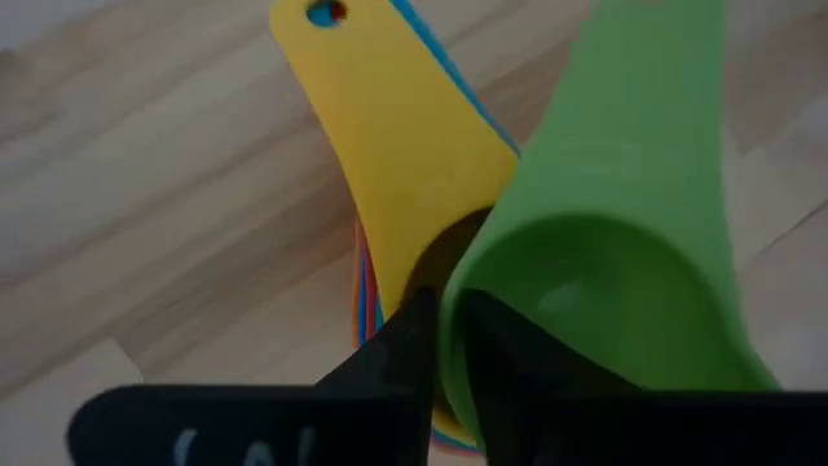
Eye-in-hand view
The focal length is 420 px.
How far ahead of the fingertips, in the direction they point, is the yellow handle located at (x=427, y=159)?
The yellow handle located at (x=427, y=159) is 0.3 inches ahead.
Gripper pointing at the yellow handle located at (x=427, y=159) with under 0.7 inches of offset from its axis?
No.
